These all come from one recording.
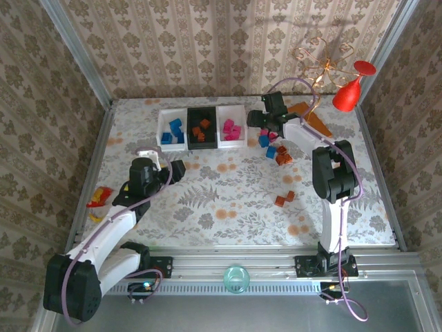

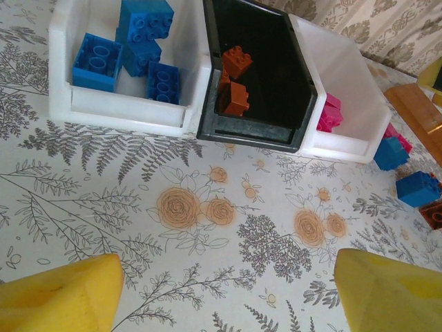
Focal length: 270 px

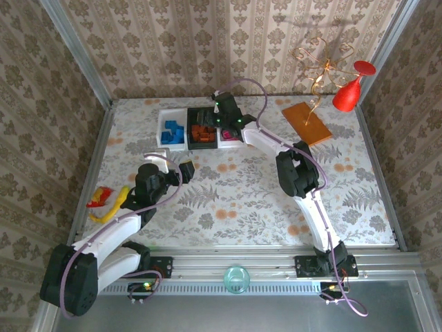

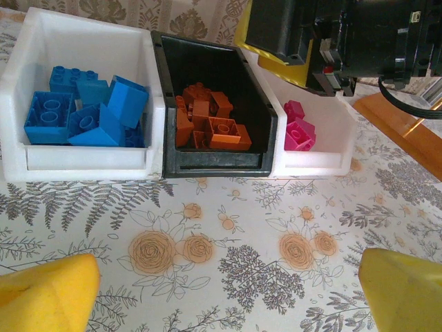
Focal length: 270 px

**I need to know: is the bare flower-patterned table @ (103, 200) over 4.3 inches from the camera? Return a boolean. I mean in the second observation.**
True

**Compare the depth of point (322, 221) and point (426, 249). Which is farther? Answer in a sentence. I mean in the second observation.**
Point (426, 249) is farther.

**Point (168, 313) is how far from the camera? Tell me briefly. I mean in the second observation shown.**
Depth: 7.9 inches.

